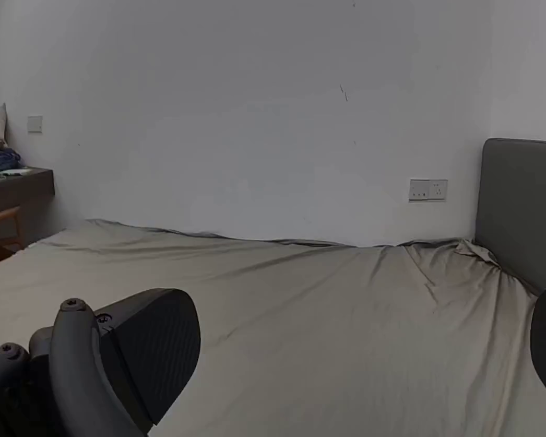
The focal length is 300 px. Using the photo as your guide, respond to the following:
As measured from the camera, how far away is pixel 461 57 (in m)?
0.952

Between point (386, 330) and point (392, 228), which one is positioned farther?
point (392, 228)

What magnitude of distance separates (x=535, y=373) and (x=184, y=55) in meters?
1.622

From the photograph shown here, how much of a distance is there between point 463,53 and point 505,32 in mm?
224

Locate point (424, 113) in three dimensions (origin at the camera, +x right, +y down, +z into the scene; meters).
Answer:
(0.623, -0.430, 1.063)

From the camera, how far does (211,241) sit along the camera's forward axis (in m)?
1.332

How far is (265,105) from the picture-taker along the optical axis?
3.853 ft

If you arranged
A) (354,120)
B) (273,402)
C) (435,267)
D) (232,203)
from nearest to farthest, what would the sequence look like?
(273,402) → (435,267) → (354,120) → (232,203)

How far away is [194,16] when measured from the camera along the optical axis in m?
1.115

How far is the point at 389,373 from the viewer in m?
0.572

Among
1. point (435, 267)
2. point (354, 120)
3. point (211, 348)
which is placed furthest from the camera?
point (354, 120)

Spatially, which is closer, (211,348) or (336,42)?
(211,348)

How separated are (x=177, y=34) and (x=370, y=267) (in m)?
1.286

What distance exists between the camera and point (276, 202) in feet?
4.220

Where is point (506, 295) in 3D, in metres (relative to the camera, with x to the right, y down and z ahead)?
(0.705, 0.292, 0.732)

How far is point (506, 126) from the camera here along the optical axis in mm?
898

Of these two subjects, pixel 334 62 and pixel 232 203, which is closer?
pixel 334 62

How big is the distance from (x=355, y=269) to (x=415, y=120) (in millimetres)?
658

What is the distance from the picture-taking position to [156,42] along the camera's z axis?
117.9 centimetres

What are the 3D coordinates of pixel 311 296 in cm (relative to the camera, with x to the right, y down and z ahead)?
(11.0, 24.3, 91.2)

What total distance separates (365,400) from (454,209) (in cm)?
99.4

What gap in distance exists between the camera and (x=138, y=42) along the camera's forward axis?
119.6 cm

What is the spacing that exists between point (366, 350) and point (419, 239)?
75.8cm
